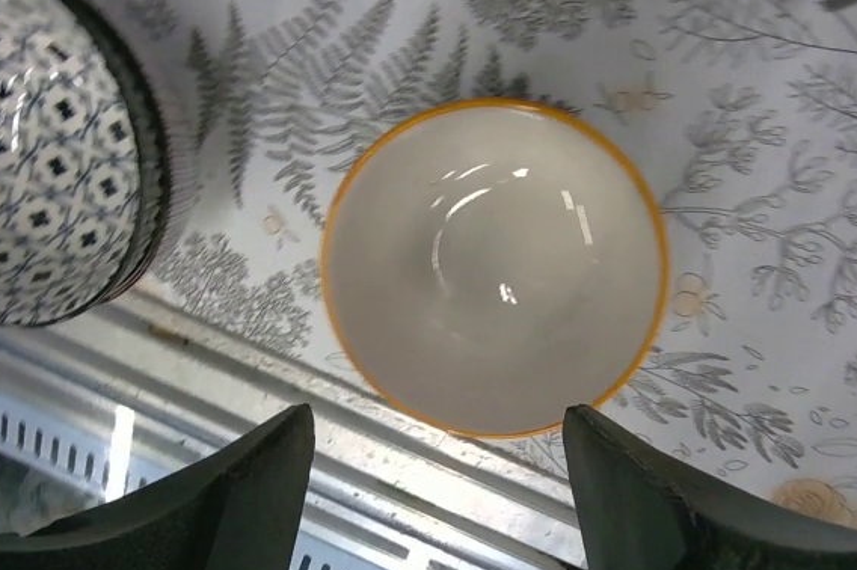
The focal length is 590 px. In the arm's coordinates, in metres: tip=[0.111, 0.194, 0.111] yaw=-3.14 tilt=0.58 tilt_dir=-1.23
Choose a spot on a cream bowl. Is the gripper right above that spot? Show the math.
Cream bowl: pixel (494, 251)
Where the gripper would land: (496, 310)
Error right in the picture ≈ -0.002 m
Error up in the picture ≈ 0.025 m
Picture right, in the arm's axes = (cos(yaw), sin(yaw)) = (cos(-3.14), sin(-3.14)) = (-1.000, -0.002)
Picture up, in the arm's axes = (-sin(yaw), cos(yaw)) = (0.002, -1.000)
Move = error right × picture right + error up × picture up = -0.002 × (-1.000, -0.002) + 0.025 × (0.002, -1.000) = (0.002, -0.025) m
New position = tip + move = (0.111, 0.194) + (0.002, -0.025) = (0.113, 0.169) m
Length of the move = √(0.002² + (-0.025)²) = 0.025 m
Lined up (within 0.02 m)? 0.025 ≥ 0.02, so no
